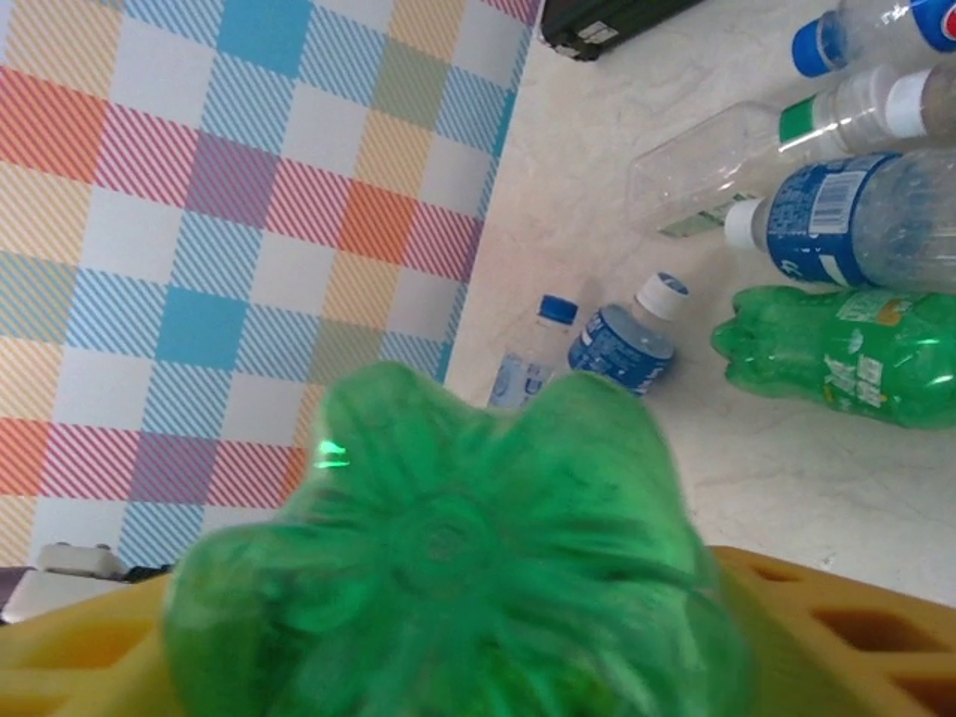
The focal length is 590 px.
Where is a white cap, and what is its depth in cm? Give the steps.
Location: (665, 295)
Endpoints: (646, 284), (681, 307)
Apparent size = √((681 - 646)² + (307 - 284)²) = 42 px
Real size ≈ 2.8 cm
Distance from the camera = focal length × real size / apparent size = 590 × 2.8 / 42 = 39.3 cm
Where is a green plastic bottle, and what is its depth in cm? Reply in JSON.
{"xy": [871, 354], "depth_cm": 25.1}
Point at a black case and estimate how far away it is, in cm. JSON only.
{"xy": [583, 29], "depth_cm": 51.9}
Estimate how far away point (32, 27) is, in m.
0.557
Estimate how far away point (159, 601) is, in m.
0.072
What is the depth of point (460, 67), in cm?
74.4
